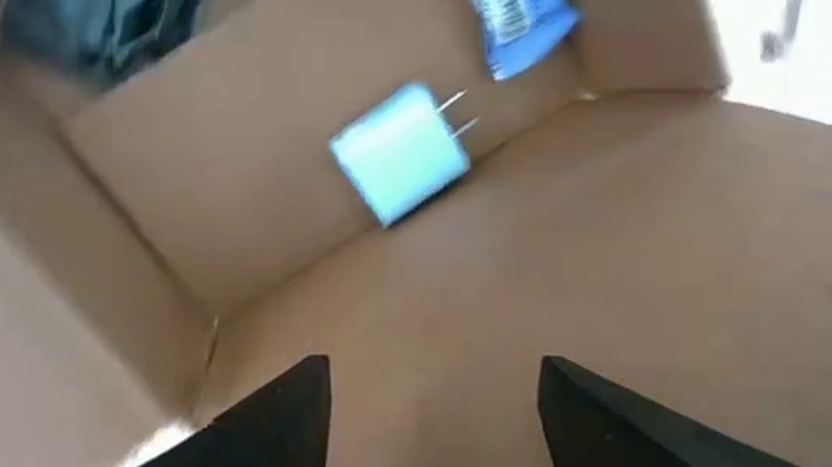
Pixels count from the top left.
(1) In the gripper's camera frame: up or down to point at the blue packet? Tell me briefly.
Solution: Up, in the image.
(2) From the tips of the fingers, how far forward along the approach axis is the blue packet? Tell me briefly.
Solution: 0.157 m or so.
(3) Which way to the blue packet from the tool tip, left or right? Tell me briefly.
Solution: Going by the photo, right.
